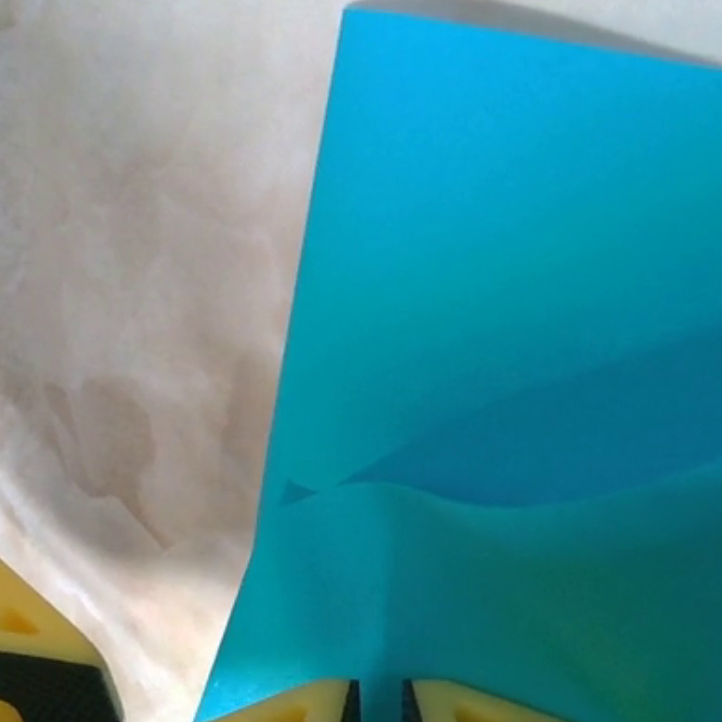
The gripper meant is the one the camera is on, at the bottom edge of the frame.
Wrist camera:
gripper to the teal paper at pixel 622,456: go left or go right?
right

